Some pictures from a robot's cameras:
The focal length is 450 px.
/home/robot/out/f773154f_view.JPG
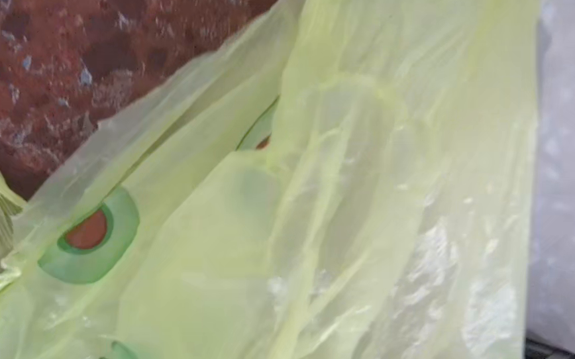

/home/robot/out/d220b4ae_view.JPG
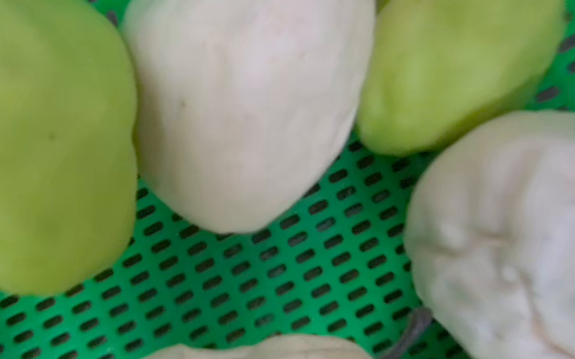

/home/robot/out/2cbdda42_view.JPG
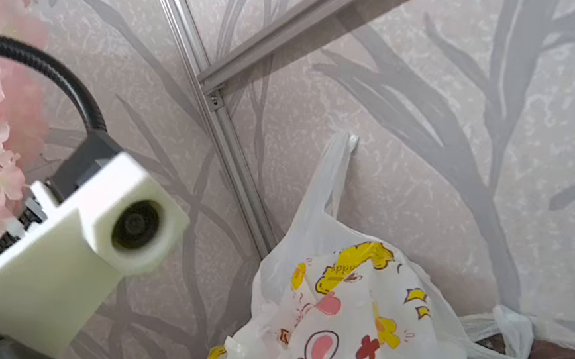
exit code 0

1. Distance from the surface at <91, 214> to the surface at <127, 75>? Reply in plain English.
The straight-line distance between the surface at <127, 75> and the surface at <91, 214> is 0.645 m.
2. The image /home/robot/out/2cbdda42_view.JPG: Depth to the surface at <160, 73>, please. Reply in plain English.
The z-distance from the camera to the surface at <160, 73> is 0.760 m.
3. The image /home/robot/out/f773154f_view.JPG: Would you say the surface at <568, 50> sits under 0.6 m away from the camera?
yep
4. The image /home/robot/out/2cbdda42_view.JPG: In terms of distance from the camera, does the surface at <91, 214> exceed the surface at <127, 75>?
nope
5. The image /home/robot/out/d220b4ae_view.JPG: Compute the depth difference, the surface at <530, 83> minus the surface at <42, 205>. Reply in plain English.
Relative to the camera, the surface at <530, 83> is deeper than the surface at <42, 205> by 0.069 m.
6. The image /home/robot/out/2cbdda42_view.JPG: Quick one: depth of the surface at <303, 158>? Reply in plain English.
The camera sees the surface at <303, 158> at a depth of 0.712 m.
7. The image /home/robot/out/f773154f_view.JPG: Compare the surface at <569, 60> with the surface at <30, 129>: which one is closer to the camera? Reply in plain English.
Between the surface at <569, 60> and the surface at <30, 129>, the lens is nearest to the surface at <30, 129>.
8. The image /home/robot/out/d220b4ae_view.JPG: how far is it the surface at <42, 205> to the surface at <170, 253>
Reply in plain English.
The estimated distance from the surface at <170, 253> to the surface at <42, 205> is 0.081 m.
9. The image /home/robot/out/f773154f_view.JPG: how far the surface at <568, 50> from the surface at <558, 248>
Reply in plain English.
Measured point to point, the surface at <568, 50> and the surface at <558, 248> are 0.114 m apart.
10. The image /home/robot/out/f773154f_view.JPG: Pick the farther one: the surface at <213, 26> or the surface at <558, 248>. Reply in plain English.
Measured from the camera, the farther of the surface at <213, 26> and the surface at <558, 248> is the surface at <558, 248>.
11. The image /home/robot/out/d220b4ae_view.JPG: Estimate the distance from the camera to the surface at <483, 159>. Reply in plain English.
The surface at <483, 159> sits 0.136 m from the camera.
